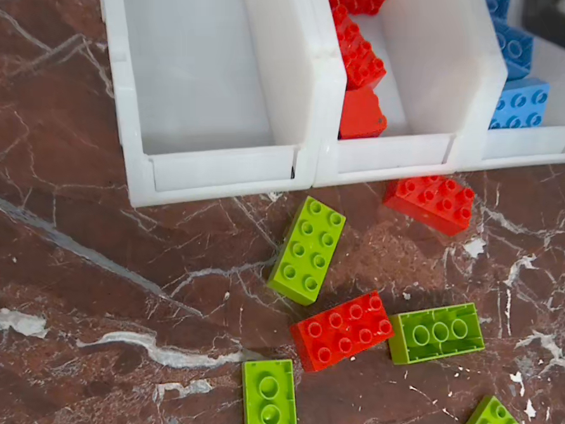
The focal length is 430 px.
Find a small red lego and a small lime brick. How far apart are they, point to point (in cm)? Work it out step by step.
Small red lego: at (431, 199), depth ≈ 31.9 cm
Small lime brick: at (304, 260), depth ≈ 28.6 cm
Offset across the image ≈ 10.8 cm
Depth offset = 31.9 − 28.6 = 3.3 cm
Total distance = √(offset across the image² + depth offset²) = √(10.8² + 3.3²) = 11.3 cm
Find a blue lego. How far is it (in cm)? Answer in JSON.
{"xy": [524, 96], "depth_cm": 32.0}
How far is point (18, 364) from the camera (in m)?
0.248
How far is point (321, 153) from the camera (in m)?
0.276
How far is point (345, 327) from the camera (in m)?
0.283
